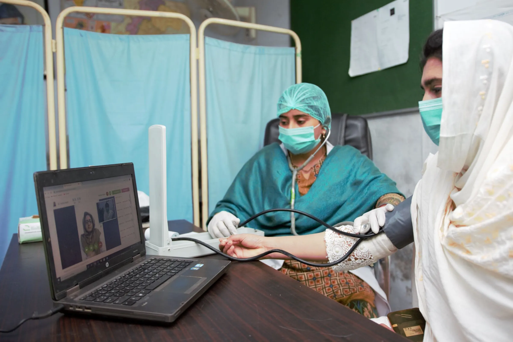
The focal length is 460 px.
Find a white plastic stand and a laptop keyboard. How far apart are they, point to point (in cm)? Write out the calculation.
White plastic stand: pixel (161, 208), depth ~ 107.5 cm
Laptop keyboard: pixel (137, 281), depth ~ 88.2 cm
Offset in the image plane ~ 12.6 cm
Depth offset = 107.5 - 88.2 = 19.3 cm
Total distance = sqrt(offset in the image plane**2 + depth offset**2) = sqrt(12.6**2 + 19.3**2) = 23.0 cm
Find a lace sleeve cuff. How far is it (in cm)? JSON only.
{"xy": [359, 253], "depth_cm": 109.7}
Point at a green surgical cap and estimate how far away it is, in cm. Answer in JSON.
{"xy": [306, 102], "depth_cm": 183.5}
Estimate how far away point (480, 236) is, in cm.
85.3
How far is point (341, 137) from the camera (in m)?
2.064
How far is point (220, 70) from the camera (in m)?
2.328
